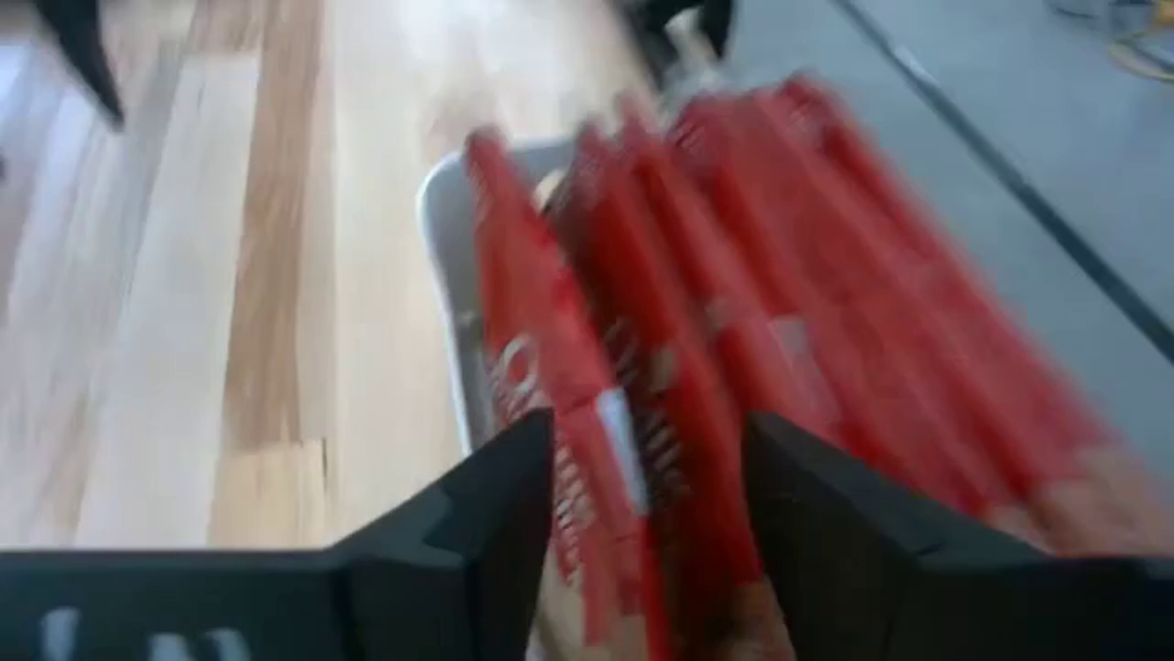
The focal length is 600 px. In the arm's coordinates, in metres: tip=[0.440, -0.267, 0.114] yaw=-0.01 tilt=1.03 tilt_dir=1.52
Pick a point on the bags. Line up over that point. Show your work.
Bags: pixel (606, 441)
Spot straight below the gripper: (605, 596)
Offset right in the picture ~ -0.009 m
Offset up in the picture ~ -0.004 m
Picture right, in the arm's axes = (cos(yaw), sin(yaw)) = (cos(-0.01), sin(-0.01)) = (1.000, -0.010)
Picture up, in the arm's axes = (-sin(yaw), cos(yaw)) = (0.010, 1.000)
Move = offset right * picture right + offset up * picture up = -0.009 * (1.000, -0.010) + (-0.004) * (0.010, 1.000) = (-0.009, -0.004) m
New position = tip + move = (0.440, -0.267) + (-0.009, -0.004) = (0.431, -0.271) m
Length of the move = sqrt((-0.009)**2 + (-0.004)**2) = 0.010 m
Lined up to begin with (within 0.02 m)? 0.010 < 0.02, so yes
